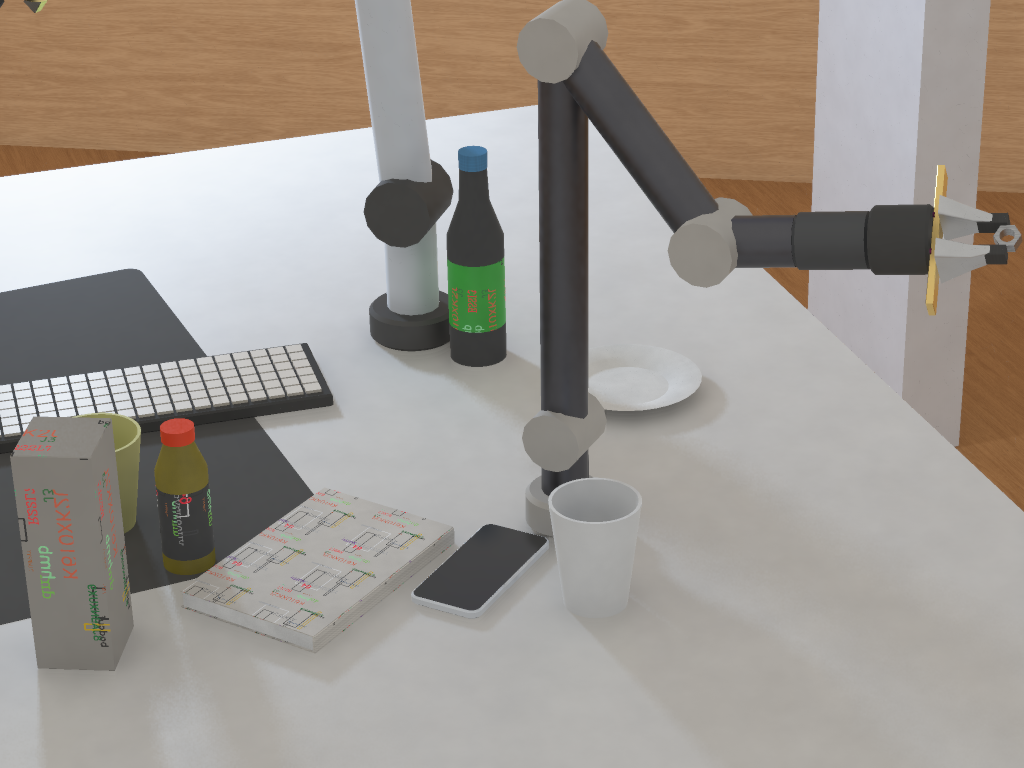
- Give the depth of the plate at 640,376 relative to the camera.
a) 5.7 feet b) 8.1 feet
- b
- Quick one: the keyboard at 174,391 or the box at 73,542, which is farther out from the camera?
a) the box b) the keyboard
- b
- Camera-to-pixel 52,626 range?
a) 17.4 feet b) 6.6 feet c) 10.7 feet
- b
